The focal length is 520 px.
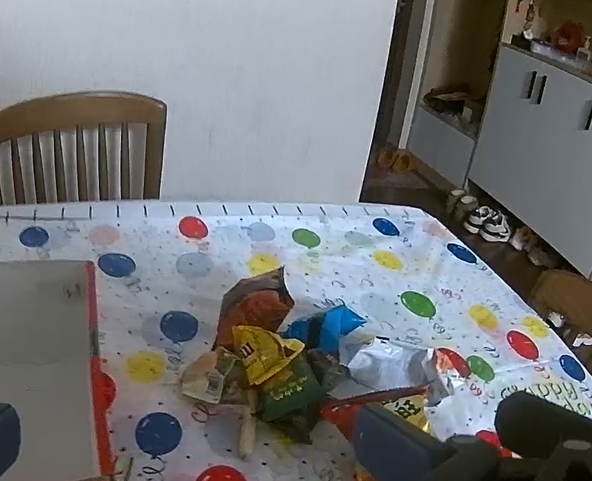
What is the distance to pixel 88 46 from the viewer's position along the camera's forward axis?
3.612 feet

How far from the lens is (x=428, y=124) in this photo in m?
3.02

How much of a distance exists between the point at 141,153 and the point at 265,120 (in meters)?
0.37

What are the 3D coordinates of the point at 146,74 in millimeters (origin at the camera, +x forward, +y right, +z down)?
(1192, -352, -416)

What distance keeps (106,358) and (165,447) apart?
0.11 m

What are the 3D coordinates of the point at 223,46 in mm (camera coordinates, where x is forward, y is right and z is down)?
(1226, -164, -488)

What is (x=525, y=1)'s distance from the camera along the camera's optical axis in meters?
2.31

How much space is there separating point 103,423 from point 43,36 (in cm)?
108.6

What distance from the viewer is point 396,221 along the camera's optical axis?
79.0 centimetres

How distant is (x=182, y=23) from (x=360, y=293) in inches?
34.59

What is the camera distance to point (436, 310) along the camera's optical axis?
1.992 feet

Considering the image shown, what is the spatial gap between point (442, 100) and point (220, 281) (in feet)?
8.89

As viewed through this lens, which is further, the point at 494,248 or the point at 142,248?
the point at 494,248

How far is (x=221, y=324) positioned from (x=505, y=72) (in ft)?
7.97

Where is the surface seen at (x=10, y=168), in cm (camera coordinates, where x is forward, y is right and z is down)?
(98.9, -61.0, -16.9)

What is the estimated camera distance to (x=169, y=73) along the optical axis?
1210 millimetres

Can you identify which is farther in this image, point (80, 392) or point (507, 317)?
point (507, 317)

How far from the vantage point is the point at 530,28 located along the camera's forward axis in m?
2.37

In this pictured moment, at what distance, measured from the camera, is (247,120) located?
4.439 ft

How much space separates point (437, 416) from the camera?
0.45 meters

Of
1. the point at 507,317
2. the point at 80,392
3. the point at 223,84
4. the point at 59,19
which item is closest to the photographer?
the point at 80,392

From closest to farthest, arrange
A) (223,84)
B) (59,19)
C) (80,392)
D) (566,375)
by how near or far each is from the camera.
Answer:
(80,392), (566,375), (59,19), (223,84)
